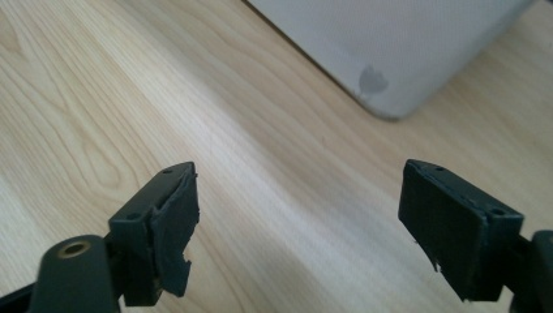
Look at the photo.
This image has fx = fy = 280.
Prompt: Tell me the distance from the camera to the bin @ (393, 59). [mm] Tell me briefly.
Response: The bin @ (393, 59) lies at roughly 162 millimetres from the camera.

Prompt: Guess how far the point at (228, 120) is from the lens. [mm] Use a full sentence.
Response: Looking through the camera, the point at (228, 120) is about 171 millimetres away.

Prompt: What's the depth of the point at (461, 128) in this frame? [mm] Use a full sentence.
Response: Along the camera's viewing axis, the point at (461, 128) is 204 millimetres out.

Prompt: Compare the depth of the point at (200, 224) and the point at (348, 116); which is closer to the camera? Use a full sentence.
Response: Of the point at (348, 116) and the point at (200, 224), the one nearer the lens is the point at (200, 224).

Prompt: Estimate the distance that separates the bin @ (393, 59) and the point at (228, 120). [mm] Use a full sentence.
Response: The estimated distance from the point at (228, 120) to the bin @ (393, 59) is 102 millimetres.

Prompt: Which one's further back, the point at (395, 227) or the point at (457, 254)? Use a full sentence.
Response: Checking the point at (395, 227) against the point at (457, 254), the farther from the camera turns out to be the point at (395, 227).

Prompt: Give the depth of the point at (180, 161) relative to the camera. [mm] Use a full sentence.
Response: In camera coordinates, the point at (180, 161) has a depth of 154 millimetres.

